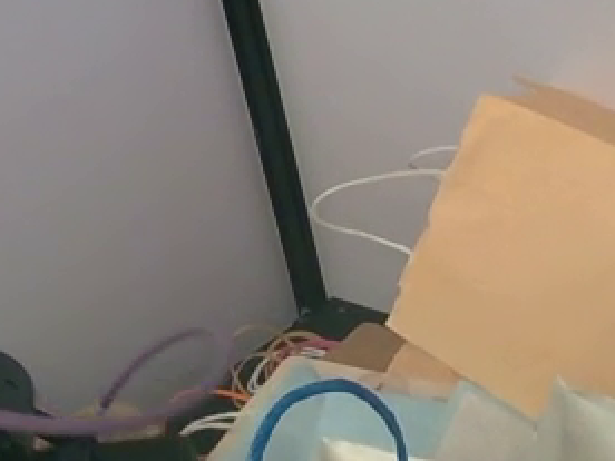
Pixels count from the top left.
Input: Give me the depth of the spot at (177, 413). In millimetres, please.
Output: 841 millimetres.
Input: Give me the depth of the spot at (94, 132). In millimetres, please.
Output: 875 millimetres.
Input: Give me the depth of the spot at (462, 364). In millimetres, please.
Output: 694 millimetres.
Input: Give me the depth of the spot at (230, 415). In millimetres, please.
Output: 778 millimetres.
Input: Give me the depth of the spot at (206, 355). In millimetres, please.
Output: 1024 millimetres.
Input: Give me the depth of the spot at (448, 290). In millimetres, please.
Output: 694 millimetres.
